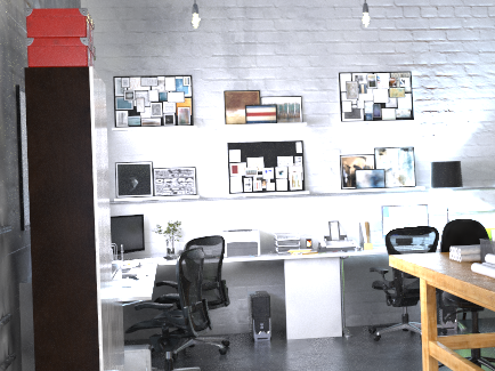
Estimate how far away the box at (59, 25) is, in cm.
455.6
